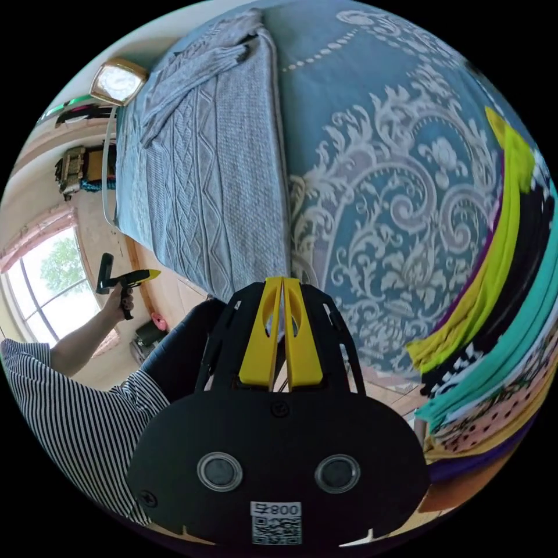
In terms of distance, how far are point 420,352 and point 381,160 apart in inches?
11.18

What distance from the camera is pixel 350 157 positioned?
168 mm

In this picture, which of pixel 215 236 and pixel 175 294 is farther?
pixel 175 294

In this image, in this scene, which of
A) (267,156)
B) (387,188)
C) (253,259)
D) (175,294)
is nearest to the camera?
(387,188)

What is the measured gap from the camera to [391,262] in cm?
19.8

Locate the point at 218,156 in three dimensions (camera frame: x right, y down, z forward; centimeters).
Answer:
(-12.2, -24.6, 24.6)

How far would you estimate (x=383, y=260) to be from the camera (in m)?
0.20

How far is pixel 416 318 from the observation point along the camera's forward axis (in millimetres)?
202

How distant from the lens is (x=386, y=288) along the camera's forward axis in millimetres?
214

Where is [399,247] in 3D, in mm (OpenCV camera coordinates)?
(161, -49, 186)

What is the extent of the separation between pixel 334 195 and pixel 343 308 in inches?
6.96

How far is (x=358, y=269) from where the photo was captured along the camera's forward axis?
22.6cm

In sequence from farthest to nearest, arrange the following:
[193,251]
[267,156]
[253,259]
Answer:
[193,251] → [253,259] → [267,156]

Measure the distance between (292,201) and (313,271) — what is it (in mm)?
118

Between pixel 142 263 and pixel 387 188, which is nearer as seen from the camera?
pixel 387 188

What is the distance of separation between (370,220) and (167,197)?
1.708ft

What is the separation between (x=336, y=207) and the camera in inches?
8.21

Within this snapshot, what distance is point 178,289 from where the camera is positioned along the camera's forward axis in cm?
208.4

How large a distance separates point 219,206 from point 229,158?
96 mm

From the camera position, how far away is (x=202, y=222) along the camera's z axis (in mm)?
333

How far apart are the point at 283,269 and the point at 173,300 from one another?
2.76 m

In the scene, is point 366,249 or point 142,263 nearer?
point 366,249

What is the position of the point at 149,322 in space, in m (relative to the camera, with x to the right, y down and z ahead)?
(-3.473, 1.031, 3.392)
